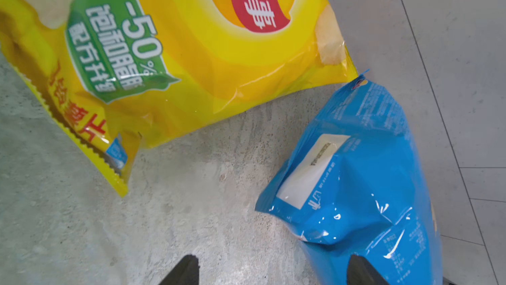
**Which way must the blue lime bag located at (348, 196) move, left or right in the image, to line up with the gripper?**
left

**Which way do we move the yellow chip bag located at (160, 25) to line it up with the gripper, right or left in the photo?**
right

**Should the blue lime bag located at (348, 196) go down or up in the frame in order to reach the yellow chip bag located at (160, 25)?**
up

